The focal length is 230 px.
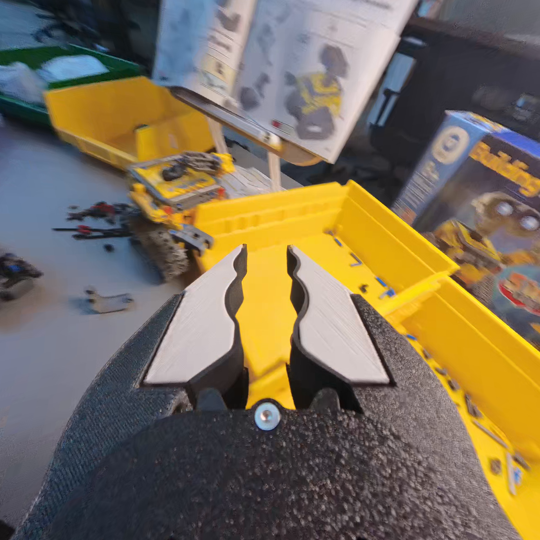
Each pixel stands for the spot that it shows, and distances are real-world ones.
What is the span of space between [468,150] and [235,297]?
393 millimetres

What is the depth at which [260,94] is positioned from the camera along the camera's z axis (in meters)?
0.301

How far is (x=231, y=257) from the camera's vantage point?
119 mm

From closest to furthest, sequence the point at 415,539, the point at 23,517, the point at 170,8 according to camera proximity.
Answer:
the point at 415,539 < the point at 23,517 < the point at 170,8

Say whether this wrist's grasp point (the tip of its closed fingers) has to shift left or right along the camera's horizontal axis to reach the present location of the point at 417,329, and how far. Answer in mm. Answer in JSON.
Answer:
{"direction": "right", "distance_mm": 213}

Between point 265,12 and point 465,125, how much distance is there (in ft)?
0.978

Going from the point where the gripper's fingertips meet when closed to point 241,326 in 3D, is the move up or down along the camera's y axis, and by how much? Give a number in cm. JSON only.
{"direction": "down", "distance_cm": 8.9}

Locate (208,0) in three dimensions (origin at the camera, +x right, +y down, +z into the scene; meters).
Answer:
(-0.079, -0.344, 0.290)

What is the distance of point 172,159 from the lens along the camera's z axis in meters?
0.321

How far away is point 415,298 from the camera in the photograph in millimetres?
253

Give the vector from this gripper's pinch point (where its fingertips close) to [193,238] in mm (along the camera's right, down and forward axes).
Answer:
(-87, -21, 102)

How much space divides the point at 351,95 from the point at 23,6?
637.5 cm

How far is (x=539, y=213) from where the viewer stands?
0.843ft

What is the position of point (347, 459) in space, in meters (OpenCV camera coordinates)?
(0.015, 0.038, 0.045)

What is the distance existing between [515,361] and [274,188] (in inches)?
15.95

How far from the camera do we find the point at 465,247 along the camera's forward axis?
13.03 inches

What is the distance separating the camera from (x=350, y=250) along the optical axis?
43.4 cm

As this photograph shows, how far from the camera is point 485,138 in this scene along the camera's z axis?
0.291 metres

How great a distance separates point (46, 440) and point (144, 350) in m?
0.245

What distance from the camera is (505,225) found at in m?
0.285

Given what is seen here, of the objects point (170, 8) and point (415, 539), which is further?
point (170, 8)

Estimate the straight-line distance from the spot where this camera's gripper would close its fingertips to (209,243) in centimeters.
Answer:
12.9

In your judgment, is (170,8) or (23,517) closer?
(23,517)

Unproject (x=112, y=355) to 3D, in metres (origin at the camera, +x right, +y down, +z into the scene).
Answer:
(-0.178, 0.096, 0.256)

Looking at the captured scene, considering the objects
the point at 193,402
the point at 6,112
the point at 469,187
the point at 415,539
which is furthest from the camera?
the point at 6,112

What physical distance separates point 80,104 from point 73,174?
155 millimetres

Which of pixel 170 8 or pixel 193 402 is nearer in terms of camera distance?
pixel 193 402
